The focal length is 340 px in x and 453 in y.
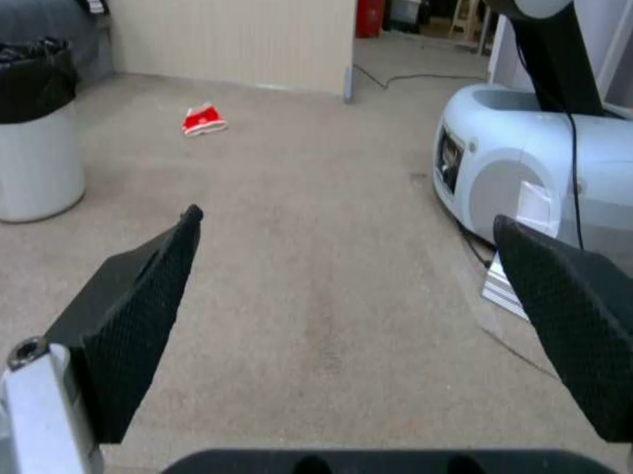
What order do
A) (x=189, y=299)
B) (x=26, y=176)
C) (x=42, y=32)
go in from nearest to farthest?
1. (x=189, y=299)
2. (x=26, y=176)
3. (x=42, y=32)

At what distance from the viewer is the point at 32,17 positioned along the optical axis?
1191mm

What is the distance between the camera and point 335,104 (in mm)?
1628

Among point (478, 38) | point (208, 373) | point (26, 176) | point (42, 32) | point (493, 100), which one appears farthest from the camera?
point (478, 38)

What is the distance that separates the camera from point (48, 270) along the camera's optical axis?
2.178 ft

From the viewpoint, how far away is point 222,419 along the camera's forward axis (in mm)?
464

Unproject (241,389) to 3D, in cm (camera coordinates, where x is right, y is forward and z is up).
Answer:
(-10.6, 50.1, -16.4)

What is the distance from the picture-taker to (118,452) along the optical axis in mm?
426

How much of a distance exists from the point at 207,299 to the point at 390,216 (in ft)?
1.582

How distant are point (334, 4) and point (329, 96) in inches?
12.40

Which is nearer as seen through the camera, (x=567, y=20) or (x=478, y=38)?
(x=567, y=20)

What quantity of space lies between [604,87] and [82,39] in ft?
7.286

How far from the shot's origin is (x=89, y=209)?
2.722 feet

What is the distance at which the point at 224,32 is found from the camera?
1.678m

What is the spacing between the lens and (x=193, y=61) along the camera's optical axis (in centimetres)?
173.1

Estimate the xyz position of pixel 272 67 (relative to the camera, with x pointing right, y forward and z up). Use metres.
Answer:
(-0.214, 1.729, 0.635)

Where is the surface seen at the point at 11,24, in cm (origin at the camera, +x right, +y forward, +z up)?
(-96.6, 111.6, 50.8)

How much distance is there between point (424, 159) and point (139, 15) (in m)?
1.433

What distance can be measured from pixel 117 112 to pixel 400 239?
115.4 centimetres

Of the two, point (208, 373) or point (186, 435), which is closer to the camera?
point (186, 435)

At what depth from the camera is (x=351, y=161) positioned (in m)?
1.147

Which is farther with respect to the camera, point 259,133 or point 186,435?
point 259,133

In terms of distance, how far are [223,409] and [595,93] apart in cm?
90.3
